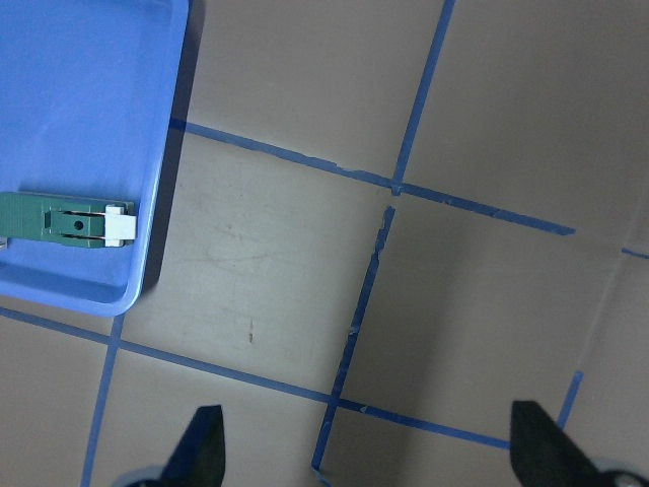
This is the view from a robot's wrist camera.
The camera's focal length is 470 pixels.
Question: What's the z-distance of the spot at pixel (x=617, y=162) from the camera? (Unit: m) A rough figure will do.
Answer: 0.46 metres.

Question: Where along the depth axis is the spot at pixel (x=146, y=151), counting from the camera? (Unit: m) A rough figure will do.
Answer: 0.47 metres.

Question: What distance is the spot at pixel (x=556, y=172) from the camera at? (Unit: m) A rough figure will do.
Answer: 0.46 metres.

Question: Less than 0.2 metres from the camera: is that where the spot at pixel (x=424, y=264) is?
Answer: No.

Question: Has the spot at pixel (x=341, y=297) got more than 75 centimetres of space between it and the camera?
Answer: No.

